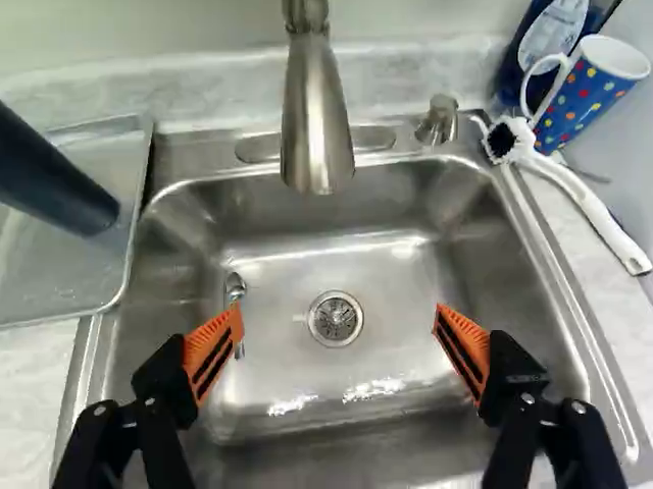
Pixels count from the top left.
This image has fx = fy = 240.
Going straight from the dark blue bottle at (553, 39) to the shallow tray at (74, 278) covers 70 centimetres.
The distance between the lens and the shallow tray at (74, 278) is 30 centimetres.
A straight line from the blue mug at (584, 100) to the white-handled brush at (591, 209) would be 15 centimetres long.
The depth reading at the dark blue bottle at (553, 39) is 32 centimetres.
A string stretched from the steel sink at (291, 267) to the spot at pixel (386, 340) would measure 25 centimetres.
